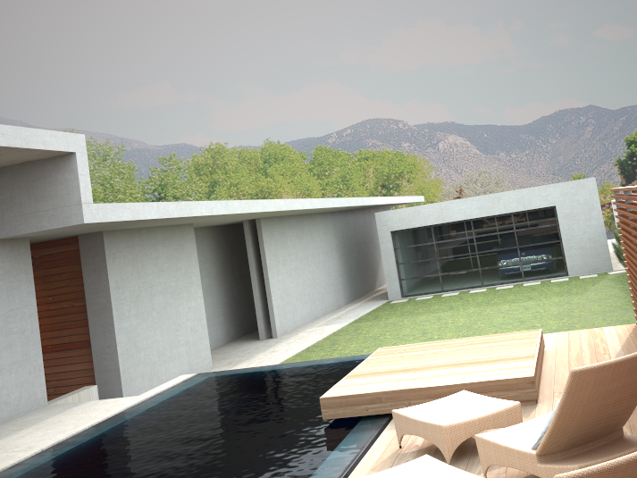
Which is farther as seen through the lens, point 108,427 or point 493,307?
point 493,307

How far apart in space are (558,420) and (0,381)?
8.16 meters

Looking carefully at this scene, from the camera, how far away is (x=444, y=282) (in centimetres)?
2478

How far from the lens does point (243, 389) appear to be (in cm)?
1024

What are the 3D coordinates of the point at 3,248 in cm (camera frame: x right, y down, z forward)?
(-427, 12, 1092)

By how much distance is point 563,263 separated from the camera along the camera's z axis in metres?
23.7

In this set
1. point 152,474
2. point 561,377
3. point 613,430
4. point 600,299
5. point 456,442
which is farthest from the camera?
point 600,299

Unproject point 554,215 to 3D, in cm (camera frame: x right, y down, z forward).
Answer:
(710, -70, 2367)

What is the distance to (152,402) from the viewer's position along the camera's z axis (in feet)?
34.0

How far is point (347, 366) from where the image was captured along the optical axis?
1058 cm

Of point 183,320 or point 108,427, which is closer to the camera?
point 108,427

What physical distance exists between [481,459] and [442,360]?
3140mm

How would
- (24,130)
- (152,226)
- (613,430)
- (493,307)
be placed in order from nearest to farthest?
(613,430)
(24,130)
(152,226)
(493,307)

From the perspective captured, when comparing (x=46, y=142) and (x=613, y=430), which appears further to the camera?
(x=46, y=142)

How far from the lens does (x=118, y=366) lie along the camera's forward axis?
13.3 metres

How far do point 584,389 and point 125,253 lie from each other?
10479 millimetres

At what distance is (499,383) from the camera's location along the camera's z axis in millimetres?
7181

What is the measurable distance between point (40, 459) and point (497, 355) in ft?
15.4

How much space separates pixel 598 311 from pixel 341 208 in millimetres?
9565

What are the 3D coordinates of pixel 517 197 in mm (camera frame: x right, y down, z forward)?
(6043, -1269, 23806)

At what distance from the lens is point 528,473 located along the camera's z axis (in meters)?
5.40

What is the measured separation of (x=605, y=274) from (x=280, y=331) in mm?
9516

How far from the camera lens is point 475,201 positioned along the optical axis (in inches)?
953
